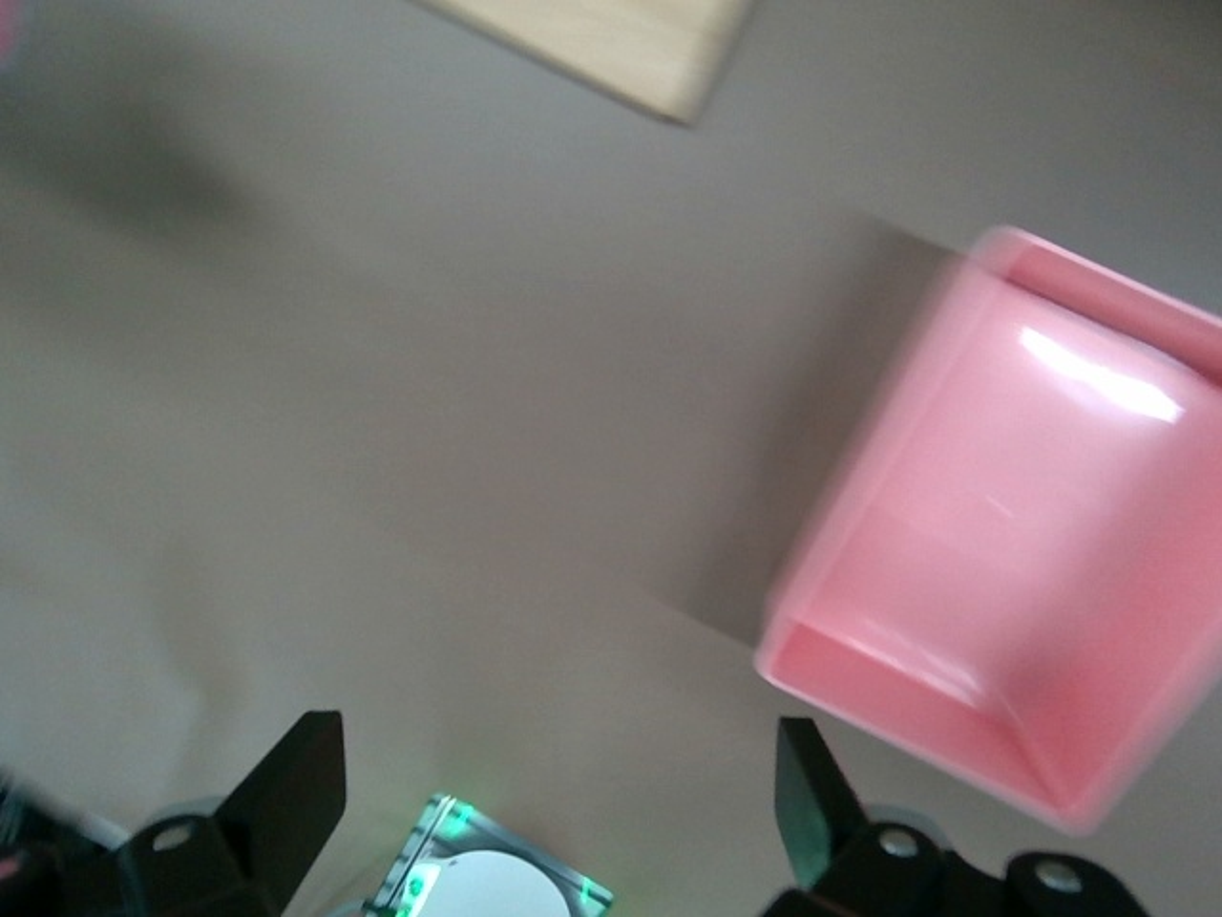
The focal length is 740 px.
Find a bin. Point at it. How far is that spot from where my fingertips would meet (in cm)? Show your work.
Where the fingertips would meet: at (567, 730), depth: about 16.4 cm
Bin: at (1011, 553), depth: about 54.8 cm
Forward = object depth - fingertip depth = 54.8 - 16.4 = 38.4 cm
Right of the fingertips: about 30.6 cm
Down from the fingertips: about 0.9 cm
Straight-line distance = sqrt(forward^2 + right^2 + down^2) = sqrt(38.4^2 + 30.6^2 + 0.9^2) = 49.1 cm
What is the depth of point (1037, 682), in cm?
56.8
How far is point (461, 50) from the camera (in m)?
0.53
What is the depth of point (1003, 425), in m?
0.53
